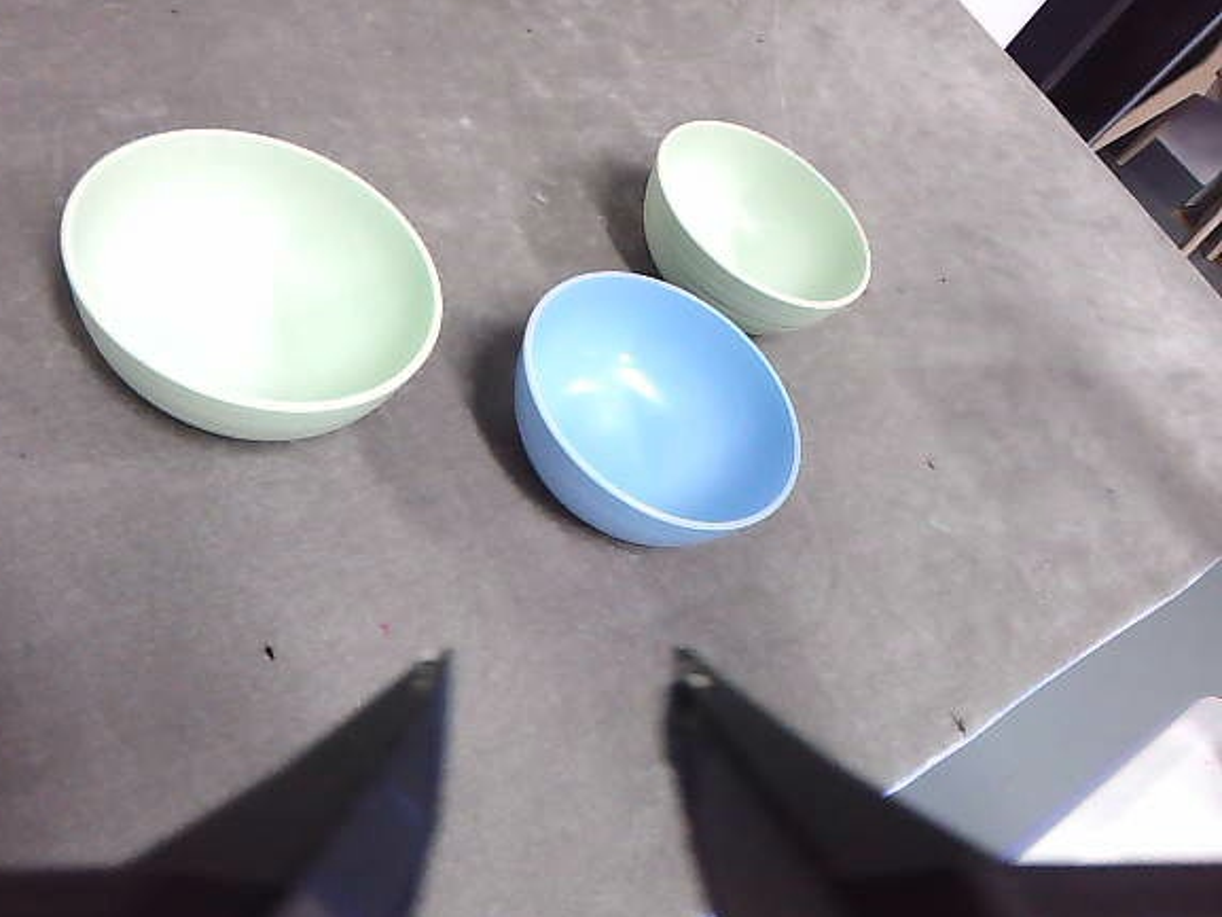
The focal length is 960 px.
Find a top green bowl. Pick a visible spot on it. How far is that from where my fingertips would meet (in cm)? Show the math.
Where the fingertips would meet: pixel (559, 682), depth: about 13.3 cm
Top green bowl: pixel (255, 286), depth: about 41.4 cm
Forward = object depth - fingertip depth = 41.4 - 13.3 = 28.1 cm
Right of the fingertips: about -13.1 cm
Down from the fingertips: about -11.4 cm
Distance = sqrt(forward^2 + right^2 + down^2) = sqrt(28.1^2 + (-13.1)^2 + (-11.4)^2) = 33.0 cm
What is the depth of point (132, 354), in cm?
31.9
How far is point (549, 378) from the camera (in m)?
0.45
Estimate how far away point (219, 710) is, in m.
0.32
